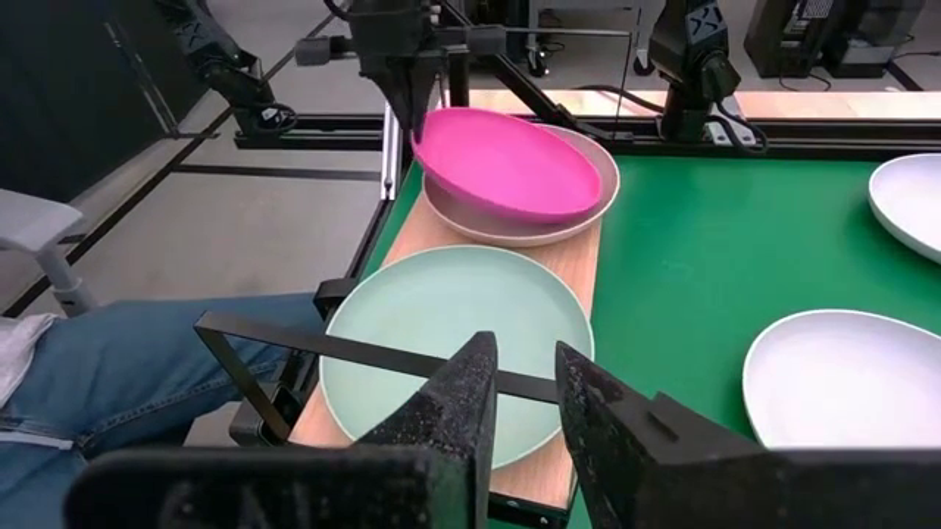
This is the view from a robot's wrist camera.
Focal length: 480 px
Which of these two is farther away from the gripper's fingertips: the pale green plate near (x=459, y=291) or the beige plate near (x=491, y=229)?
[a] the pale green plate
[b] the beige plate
b
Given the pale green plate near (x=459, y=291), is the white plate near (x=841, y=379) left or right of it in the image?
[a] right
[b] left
a
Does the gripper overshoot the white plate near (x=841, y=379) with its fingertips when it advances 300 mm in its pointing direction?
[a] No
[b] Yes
b
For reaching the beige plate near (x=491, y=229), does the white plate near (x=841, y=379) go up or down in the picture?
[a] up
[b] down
a
